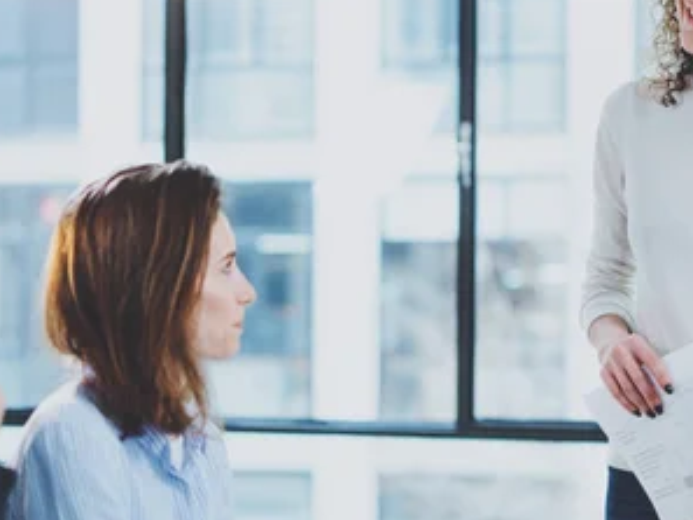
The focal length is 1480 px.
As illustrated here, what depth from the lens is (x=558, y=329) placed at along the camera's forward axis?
4.34m

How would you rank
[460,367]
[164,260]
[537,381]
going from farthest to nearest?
[537,381] → [460,367] → [164,260]

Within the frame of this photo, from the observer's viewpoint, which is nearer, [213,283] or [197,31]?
[213,283]

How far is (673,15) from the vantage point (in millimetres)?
2173

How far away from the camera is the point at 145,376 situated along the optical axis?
1784mm

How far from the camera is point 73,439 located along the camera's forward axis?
1.70 meters

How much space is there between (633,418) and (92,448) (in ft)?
2.60

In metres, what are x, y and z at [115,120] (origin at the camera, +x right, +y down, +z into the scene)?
(-0.64, -0.39, 4.10)

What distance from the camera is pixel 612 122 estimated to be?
2170 millimetres

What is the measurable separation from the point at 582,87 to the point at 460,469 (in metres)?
1.70

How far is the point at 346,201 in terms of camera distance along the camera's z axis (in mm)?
4003

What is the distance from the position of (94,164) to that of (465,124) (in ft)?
3.81

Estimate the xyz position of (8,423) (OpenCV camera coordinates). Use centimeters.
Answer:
(-82, 40, 362)

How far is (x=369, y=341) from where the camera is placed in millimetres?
4439

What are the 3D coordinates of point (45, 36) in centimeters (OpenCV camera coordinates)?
(-106, -79, 522)

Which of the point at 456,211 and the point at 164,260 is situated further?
the point at 456,211

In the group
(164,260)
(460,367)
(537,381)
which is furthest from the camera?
(537,381)

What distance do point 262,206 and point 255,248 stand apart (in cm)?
26

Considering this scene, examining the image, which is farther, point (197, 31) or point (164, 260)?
point (197, 31)

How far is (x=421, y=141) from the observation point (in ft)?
12.5

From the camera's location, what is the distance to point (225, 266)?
1923mm

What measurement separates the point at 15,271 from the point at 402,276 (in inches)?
60.3

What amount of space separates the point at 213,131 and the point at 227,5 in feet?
3.26
